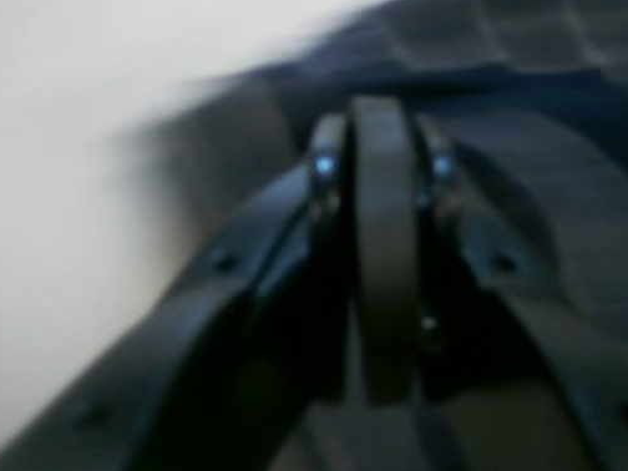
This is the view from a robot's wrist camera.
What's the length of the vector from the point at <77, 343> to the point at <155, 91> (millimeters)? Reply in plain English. Straight-line distance, the point at <77, 343> to the point at <155, 91>: 80 mm.
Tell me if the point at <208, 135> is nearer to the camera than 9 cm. No
